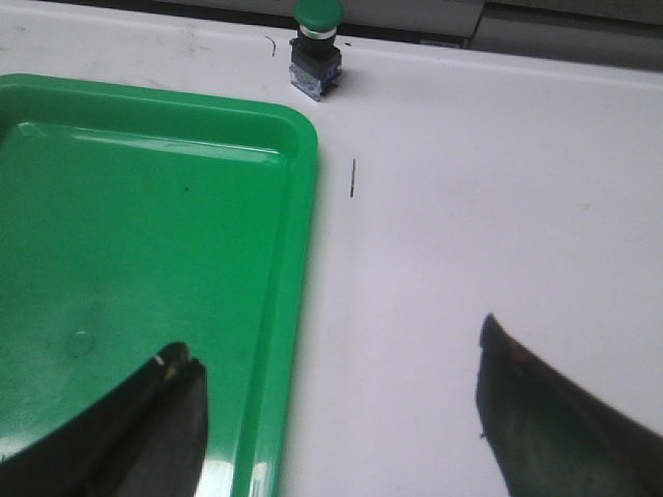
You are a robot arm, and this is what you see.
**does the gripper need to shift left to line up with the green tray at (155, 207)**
yes

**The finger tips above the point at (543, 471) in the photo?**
yes

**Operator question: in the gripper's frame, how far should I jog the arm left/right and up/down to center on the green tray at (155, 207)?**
left by 13.0 cm, down by 3.9 cm

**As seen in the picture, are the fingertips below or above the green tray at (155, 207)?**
below

